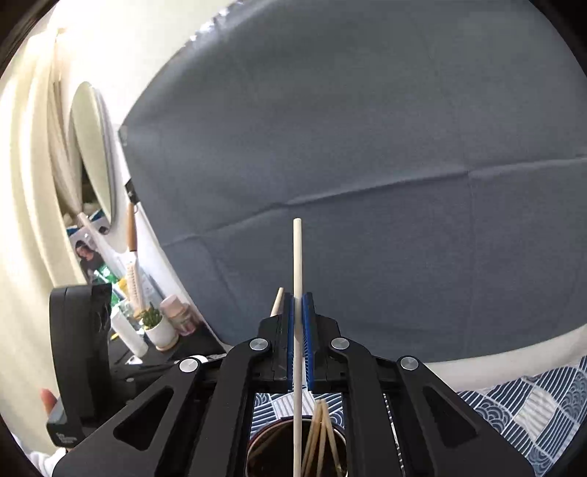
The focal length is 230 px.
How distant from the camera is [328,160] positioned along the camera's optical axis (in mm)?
224

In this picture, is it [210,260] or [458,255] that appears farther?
[210,260]

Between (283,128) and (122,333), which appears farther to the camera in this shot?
(122,333)

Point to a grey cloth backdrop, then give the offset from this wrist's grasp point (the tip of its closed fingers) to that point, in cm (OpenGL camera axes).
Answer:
(404, 147), offset (10.6, 13.0, -5.4)

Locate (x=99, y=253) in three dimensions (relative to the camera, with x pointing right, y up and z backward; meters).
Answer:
(-0.937, -0.043, -0.798)

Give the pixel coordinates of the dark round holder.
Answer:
[264,451]

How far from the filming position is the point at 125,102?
322mm

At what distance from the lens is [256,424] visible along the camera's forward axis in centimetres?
30.8

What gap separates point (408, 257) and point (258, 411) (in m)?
0.37

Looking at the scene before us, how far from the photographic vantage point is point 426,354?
28.8cm

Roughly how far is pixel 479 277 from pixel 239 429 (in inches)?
11.18

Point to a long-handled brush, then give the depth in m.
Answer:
(133, 264), 0.422 m

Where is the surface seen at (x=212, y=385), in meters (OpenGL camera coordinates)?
(-0.026, -0.046, -0.060)

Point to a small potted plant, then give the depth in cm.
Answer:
[156, 327], 46.9 cm

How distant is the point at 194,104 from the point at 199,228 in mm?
207

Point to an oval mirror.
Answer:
(94,154)

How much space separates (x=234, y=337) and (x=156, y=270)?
0.29 metres

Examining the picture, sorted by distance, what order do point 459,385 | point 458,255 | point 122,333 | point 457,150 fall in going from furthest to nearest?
point 122,333
point 459,385
point 458,255
point 457,150

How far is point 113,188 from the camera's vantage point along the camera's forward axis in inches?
18.60

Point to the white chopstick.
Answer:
[298,264]

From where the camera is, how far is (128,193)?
0.44m

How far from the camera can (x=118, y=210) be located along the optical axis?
522 millimetres

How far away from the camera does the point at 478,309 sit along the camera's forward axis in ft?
0.70
